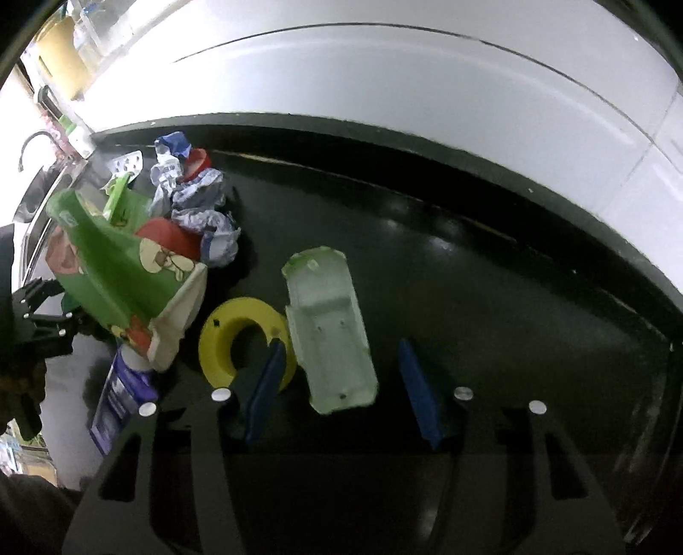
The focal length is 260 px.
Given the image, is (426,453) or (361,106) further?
(361,106)

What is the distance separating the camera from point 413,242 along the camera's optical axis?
6.37 inches

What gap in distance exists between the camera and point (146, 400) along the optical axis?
13.4cm

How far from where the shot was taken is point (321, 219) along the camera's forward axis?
178 mm

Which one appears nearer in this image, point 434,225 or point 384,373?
point 384,373

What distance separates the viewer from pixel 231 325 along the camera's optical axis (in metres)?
0.144

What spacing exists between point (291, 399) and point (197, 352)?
7.3 cm

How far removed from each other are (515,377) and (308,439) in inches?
4.85

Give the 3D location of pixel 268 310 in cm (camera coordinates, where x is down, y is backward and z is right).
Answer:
(1.7, -14.1, -4.1)

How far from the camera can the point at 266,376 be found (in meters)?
0.092

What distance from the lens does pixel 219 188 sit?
7.15 inches

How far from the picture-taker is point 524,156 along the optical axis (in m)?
0.112

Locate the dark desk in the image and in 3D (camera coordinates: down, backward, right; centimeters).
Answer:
(491,278), at (-0.1, -14.6, 9.3)

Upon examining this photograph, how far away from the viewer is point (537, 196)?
0.118 meters

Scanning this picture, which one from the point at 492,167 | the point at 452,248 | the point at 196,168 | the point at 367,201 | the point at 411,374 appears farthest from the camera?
the point at 196,168

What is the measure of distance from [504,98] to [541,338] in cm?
14.0

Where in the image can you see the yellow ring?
(222, 337)

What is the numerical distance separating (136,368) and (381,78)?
24.0 centimetres

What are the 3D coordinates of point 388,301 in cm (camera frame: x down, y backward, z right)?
(1.2, -15.0, 2.6)
